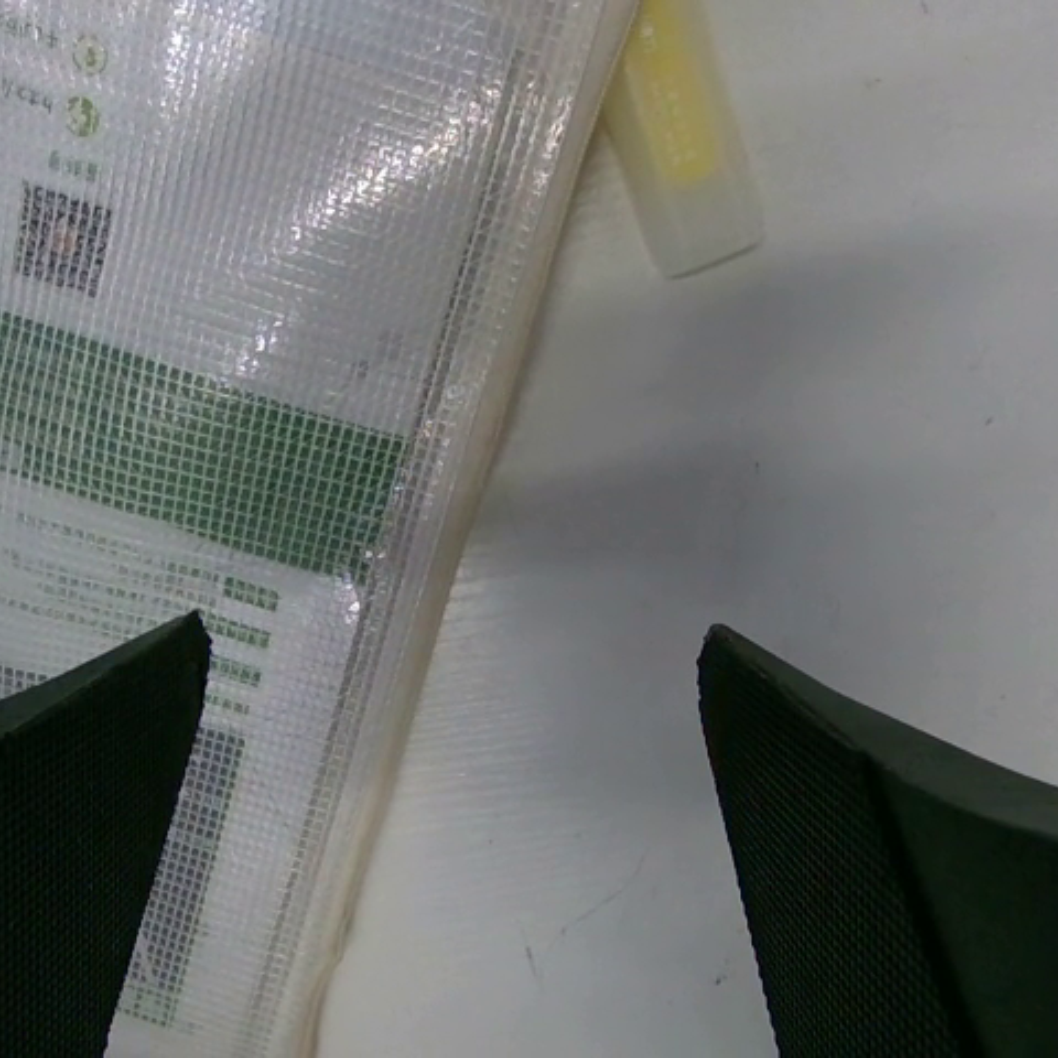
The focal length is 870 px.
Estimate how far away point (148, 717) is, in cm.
12.4
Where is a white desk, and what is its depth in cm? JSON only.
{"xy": [926, 400], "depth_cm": 19.7}
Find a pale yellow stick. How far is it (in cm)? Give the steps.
Location: (684, 155)
Endpoints: (616, 152), (735, 117)
Span in the image = √((735 − 616)² + (152 − 117)²) = 124 px
Real span ≈ 2.6 cm
Distance = focal length × real span ÷ span in the image = 870 × 2.6 ÷ 124 = 18.2 cm
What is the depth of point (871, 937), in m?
0.08
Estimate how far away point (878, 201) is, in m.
0.19
